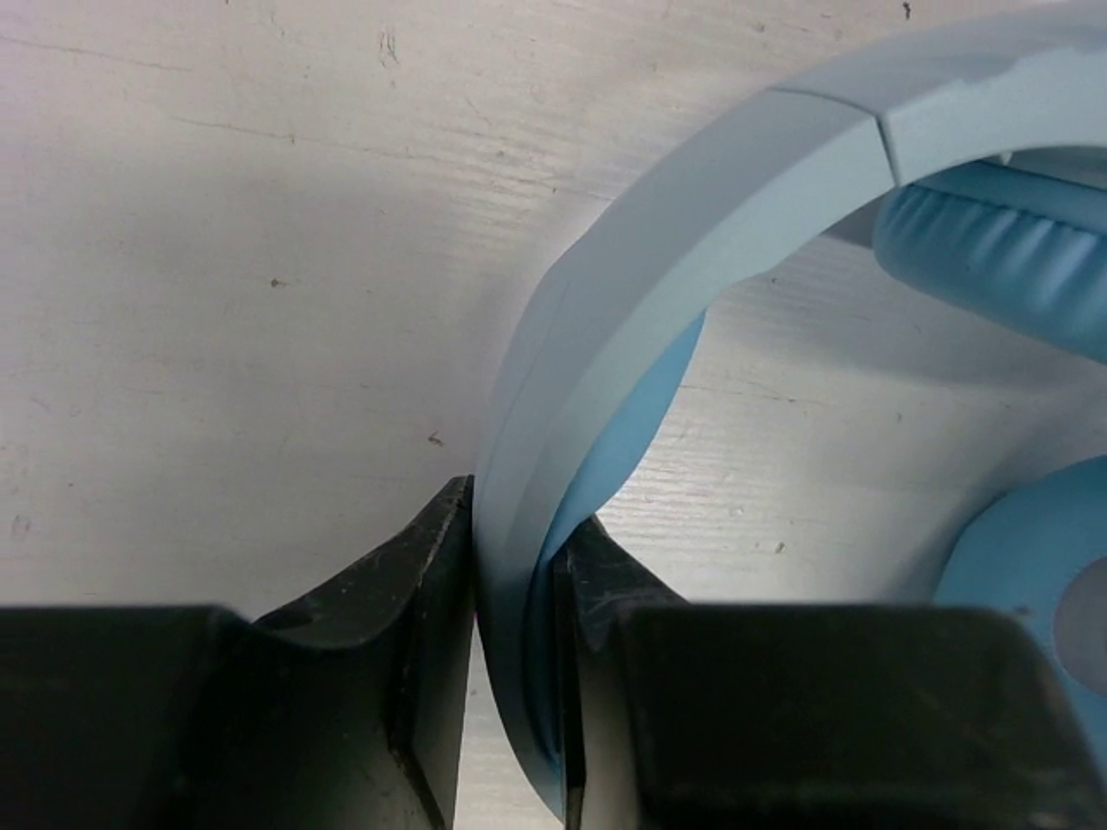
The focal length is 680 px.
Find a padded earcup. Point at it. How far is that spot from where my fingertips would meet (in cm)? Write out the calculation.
Where the fingertips would meet: pixel (515, 497), depth: about 14.9 cm
Padded earcup: pixel (1005, 242), depth: about 10.9 cm
Ahead = object depth - fingertip depth = 10.9 - 14.9 = -4.0 cm
Right of the fingertips: about 8.1 cm
Down from the fingertips: about -4.6 cm
Total distance = sqrt(ahead^2 + right^2 + down^2) = sqrt((-4.0)^2 + 8.1^2 + (-4.6)^2) = 10.1 cm
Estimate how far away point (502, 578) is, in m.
0.109
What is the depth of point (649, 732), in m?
0.035
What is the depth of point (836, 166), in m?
0.086
